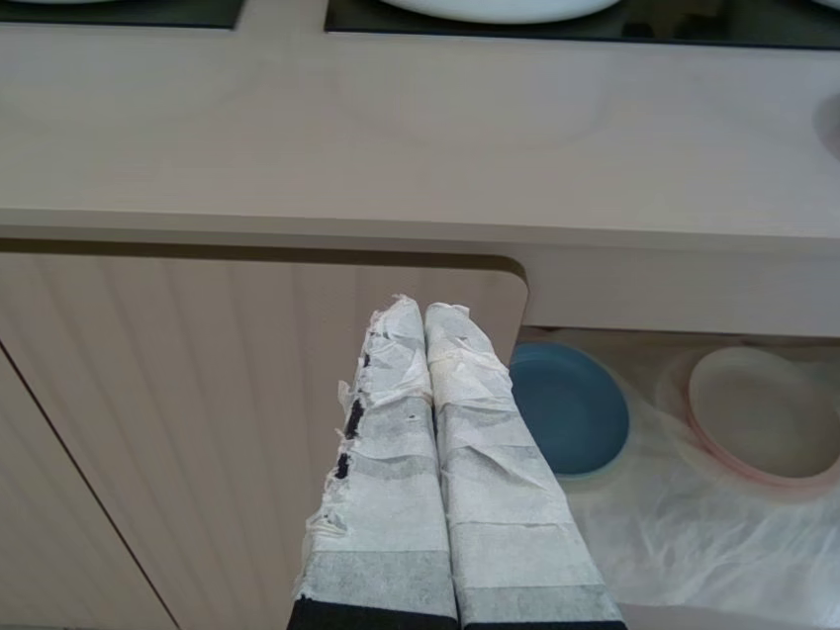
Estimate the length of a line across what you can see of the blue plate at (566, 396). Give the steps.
Physical size ≈ 18.3 cm
Edge pixels: (537, 343), (605, 464)
Size in pixels = √((605 − 537)² + (464 − 343)²) = 139 px
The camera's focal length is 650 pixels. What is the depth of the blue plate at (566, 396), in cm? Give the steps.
Distance = focal length × physical size / size in pixels = 650 × 18.3 / 139 = 85.6 cm
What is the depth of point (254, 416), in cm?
58.2
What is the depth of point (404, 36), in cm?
58.4
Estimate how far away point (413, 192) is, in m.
0.439
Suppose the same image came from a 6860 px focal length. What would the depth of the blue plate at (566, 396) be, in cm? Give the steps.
Distance = focal length × physical size / size in pixels = 6860 × 18.3 / 139 = 903.2 cm
